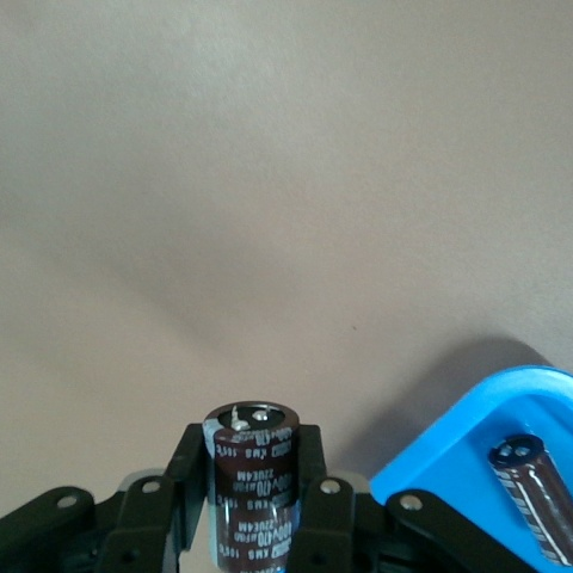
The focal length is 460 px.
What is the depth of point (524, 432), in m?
0.256
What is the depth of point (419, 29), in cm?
23.6
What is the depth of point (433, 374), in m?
0.263
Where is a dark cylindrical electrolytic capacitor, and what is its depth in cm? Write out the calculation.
Location: (522, 464)
Endpoints: (521, 513), (567, 488)
Apparent size = √((567 − 521)² + (513 − 488)²) = 52 px
Physical size ≈ 2.7 cm
Distance = focal length × physical size ÷ apparent size = 460 × 2.7 ÷ 52 = 23.9 cm
